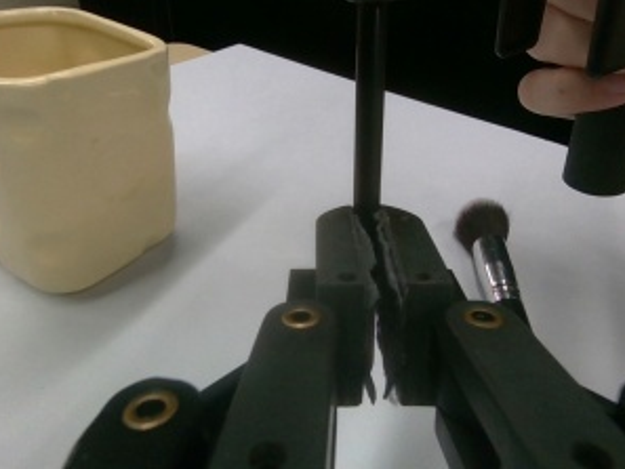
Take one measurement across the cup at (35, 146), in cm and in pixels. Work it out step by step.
Physical size: about 13.4 cm
Endpoints: (23, 8), (49, 291)
Size in pixels = sqrt((49 - 23)^2 + (291 - 8)^2) = 284 px
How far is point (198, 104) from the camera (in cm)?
41.3
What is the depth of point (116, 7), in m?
1.196
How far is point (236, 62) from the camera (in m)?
0.520
